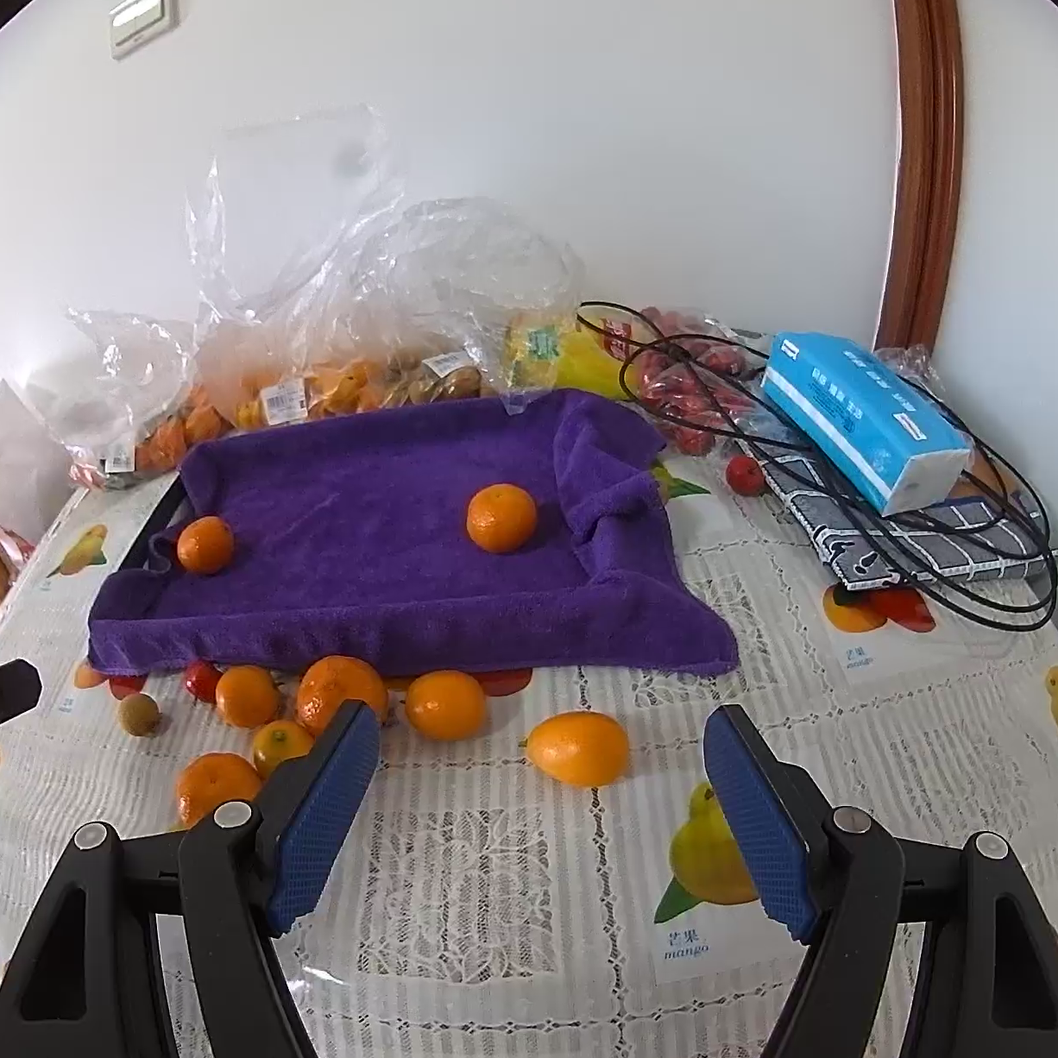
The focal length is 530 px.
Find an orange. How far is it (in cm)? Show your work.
Location: (503, 515)
Opposite edges: (467, 518), (537, 518)
Span in pixels = 537 - 467 = 70 px
Physical span ~ 4.0 cm
Distance from the camera = focal length * physical span / span in pixels = 530 * 4.0 / 70 = 30.3 cm
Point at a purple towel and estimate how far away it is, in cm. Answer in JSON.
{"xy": [355, 557], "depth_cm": 31.8}
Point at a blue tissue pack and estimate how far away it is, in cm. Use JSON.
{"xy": [886, 437], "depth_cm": 27.6}
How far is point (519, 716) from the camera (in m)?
0.242
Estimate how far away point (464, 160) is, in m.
0.384
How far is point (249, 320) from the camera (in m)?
0.255
